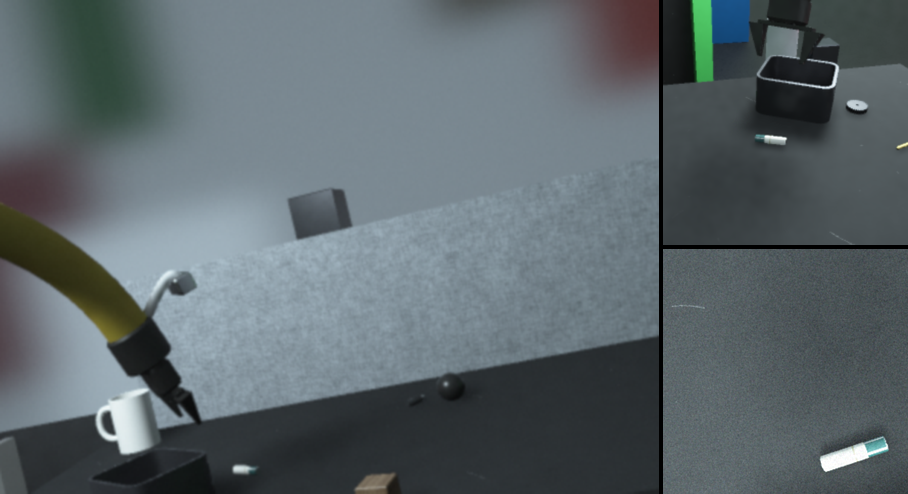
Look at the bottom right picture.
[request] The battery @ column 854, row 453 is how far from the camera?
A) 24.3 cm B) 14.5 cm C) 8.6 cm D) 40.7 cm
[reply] A)
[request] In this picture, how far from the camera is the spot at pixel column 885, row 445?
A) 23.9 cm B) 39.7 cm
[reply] A)
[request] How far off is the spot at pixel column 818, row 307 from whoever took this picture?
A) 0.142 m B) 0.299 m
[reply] B)
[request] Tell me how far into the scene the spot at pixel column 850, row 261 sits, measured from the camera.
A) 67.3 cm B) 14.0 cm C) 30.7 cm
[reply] C)
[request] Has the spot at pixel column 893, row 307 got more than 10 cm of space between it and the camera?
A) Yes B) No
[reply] A)
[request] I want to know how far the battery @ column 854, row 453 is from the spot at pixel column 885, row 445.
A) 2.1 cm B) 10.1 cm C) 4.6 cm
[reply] A)
